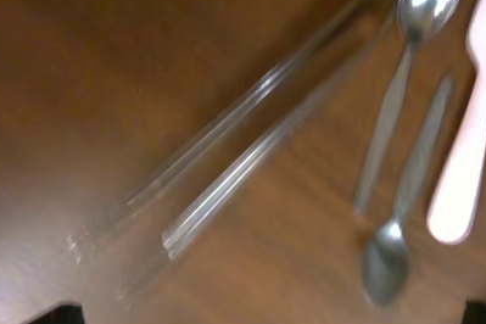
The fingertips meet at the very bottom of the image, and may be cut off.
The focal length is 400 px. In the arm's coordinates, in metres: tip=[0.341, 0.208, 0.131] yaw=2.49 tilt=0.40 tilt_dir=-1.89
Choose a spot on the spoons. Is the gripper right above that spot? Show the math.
Spoons: pixel (385, 261)
Spot straight below the gripper: (307, 221)
Error right in the picture ≈ 0.045 m
Error up in the picture ≈ -0.022 m
Picture right, in the arm's axes = (cos(yaw), sin(yaw)) = (cos(2.49), sin(2.49)) = (-0.795, 0.606)
Picture up, in the arm's axes = (-sin(yaw), cos(yaw)) = (-0.606, -0.795)
Move = error right × picture right + error up × picture up = 0.045 × (-0.795, 0.606) + (-0.022) × (-0.606, -0.795) = (-0.022, 0.045) m
Target = tip + move = (0.341, 0.208) + (-0.022, 0.045) = (0.319, 0.253) m
Length of the move = √((-0.022)² + 0.045²) = 0.050 m
Lined up (within 0.02 m)? 0.050 ≥ 0.02, so no
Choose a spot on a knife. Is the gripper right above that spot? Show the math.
Knife: pixel (475, 96)
Spot straight below the gripper: (307, 221)
Error right in the picture ≈ 0.091 m
Error up in the picture ≈ 0.072 m
Picture right, in the arm's axes = (cos(yaw), sin(yaw)) = (cos(2.49), sin(2.49)) = (-0.795, 0.606)
Picture up, in the arm's axes = (-sin(yaw), cos(yaw)) = (-0.606, -0.795)
Move = error right × picture right + error up × picture up = 0.091 × (-0.795, 0.606) + 0.072 × (-0.606, -0.795) = (-0.116, -0.002) m
Target = tip + move = (0.341, 0.208) + (-0.116, -0.002) = (0.225, 0.206) m
Length of the move = √((-0.116)² + (-0.002)²) = 0.116 m
Lined up (within 0.02 m)? 0.116 ≥ 0.02, so no
